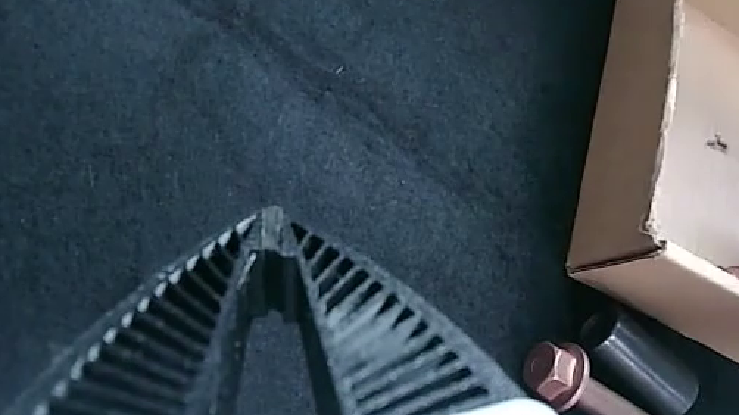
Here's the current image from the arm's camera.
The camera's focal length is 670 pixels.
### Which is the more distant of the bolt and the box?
the box

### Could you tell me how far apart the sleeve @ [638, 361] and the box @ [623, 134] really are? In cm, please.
7.1 centimeters

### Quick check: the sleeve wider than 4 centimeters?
nope

